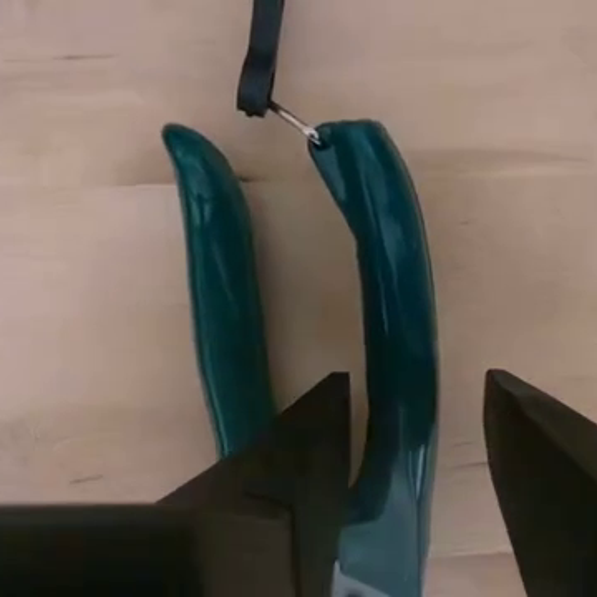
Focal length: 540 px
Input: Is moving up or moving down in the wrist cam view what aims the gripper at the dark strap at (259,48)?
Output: Up.
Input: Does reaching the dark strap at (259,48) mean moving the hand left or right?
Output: Left.
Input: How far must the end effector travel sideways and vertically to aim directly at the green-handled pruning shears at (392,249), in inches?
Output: Left 0.3 inches, up 1.2 inches.
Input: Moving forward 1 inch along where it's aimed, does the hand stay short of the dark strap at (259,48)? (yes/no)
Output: No.
